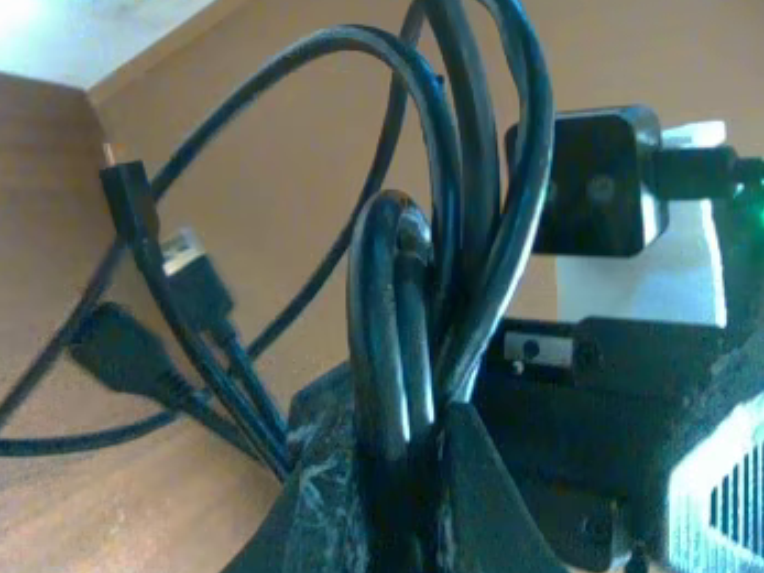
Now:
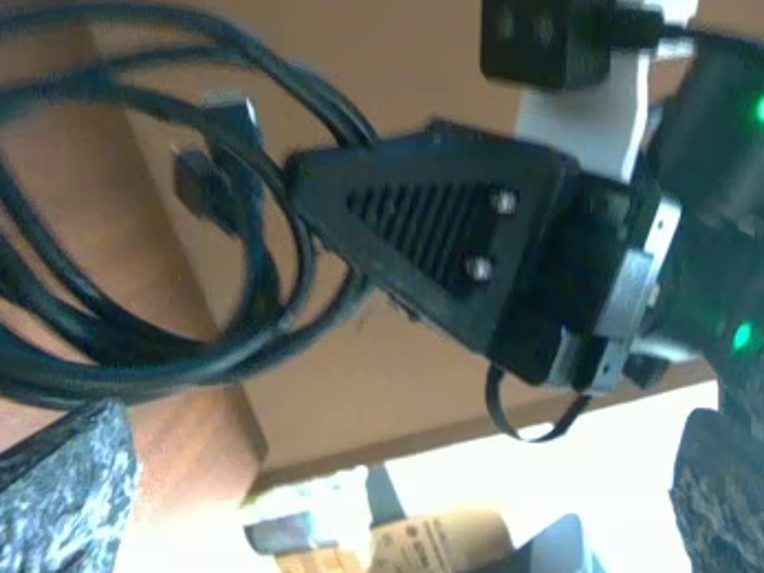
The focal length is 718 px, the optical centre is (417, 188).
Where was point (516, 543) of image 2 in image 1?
out of view
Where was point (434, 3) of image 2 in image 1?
hidden
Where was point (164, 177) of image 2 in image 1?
hidden
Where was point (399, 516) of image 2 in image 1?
out of view
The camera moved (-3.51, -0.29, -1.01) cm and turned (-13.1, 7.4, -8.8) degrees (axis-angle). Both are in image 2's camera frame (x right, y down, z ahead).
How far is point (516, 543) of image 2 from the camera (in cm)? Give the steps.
Match in image 1: out of view, so can't triangulate
Depth ≈ 255.2 cm
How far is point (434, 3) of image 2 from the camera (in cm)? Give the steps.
Match in image 1: hidden, so can't triangulate
Depth ≈ 81.3 cm
